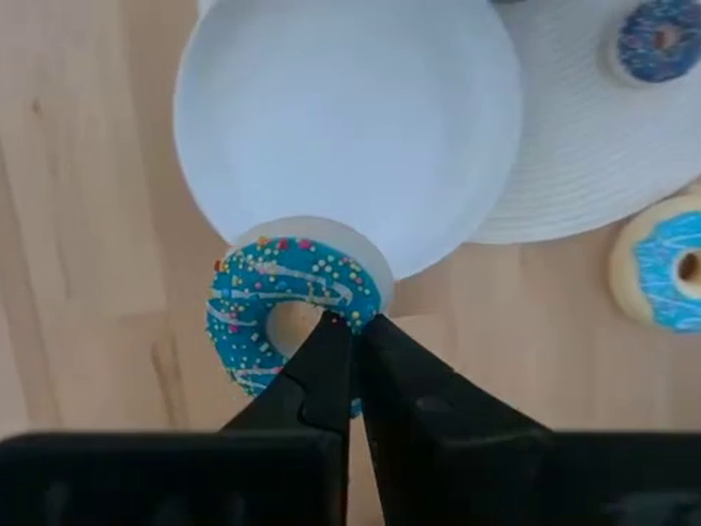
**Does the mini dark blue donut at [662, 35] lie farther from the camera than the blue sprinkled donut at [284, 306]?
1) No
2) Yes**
2

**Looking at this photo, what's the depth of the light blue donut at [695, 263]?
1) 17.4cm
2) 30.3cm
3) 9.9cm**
2

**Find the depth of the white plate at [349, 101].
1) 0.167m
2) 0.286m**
2

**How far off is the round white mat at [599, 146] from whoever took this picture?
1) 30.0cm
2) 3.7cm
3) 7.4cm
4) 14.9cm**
1

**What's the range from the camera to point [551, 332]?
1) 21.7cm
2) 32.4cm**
2

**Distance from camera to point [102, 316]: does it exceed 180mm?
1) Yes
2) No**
1

